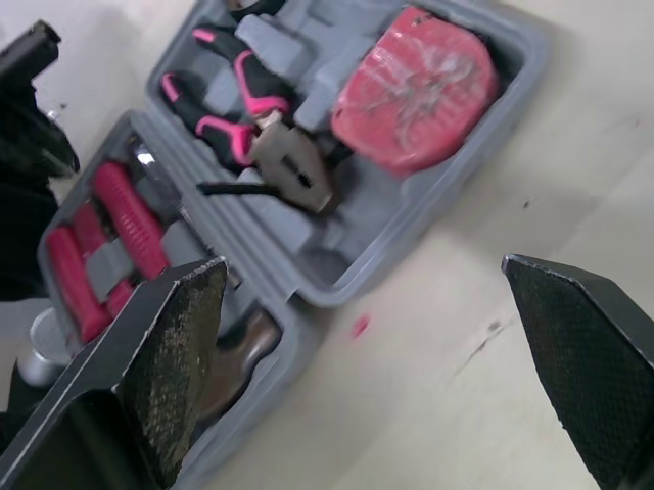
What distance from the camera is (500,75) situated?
0.131 metres

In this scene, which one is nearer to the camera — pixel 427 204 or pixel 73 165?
pixel 427 204

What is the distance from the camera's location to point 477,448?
0.128 meters

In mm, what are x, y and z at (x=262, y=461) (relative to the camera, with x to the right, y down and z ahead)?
(-28, 94, 172)

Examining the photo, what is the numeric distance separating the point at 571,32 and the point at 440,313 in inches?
4.16

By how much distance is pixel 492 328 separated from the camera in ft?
0.434

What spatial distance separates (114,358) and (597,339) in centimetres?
7.7

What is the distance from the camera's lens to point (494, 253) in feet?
0.446

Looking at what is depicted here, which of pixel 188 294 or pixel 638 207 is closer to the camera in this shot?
pixel 188 294

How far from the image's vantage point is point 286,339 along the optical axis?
157mm

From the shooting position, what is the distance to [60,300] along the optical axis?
244 millimetres

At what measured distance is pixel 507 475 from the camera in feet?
0.401

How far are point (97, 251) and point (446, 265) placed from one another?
20.2cm

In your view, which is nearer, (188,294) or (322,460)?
(188,294)

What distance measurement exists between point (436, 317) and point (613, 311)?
0.079 metres

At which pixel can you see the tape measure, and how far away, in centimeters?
(410, 86), 14.5 centimeters

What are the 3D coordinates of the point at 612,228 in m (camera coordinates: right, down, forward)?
(0.086, -0.005, 0.119)

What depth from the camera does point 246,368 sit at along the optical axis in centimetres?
16.6
